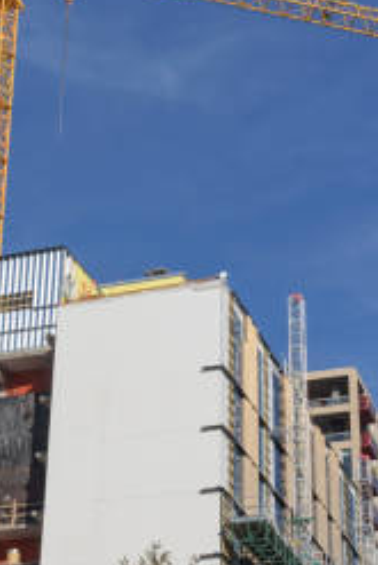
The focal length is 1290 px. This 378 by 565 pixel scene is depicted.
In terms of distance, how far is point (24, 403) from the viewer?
6729cm

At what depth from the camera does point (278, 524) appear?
218 feet

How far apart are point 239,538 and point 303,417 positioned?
1534 cm

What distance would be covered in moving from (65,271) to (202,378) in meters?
13.4

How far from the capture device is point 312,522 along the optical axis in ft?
241

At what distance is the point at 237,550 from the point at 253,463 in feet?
18.3

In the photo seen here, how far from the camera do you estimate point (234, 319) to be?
64835mm

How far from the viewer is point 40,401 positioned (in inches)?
2654

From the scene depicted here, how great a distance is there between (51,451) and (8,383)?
26.0 feet

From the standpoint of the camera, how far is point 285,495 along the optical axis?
229 ft

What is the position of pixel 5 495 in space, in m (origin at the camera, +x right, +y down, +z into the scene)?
(-9.42, 10.97, 65.28)

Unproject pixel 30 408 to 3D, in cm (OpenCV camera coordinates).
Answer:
(-831, 663, 6705)

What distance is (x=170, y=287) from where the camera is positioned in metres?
66.5

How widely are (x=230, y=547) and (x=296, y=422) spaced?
15031 millimetres

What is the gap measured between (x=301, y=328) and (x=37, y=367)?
1687 cm

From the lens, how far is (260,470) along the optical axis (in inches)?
2563

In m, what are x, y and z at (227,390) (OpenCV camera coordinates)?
(1.86, 5.18, 61.76)

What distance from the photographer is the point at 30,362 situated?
228 ft
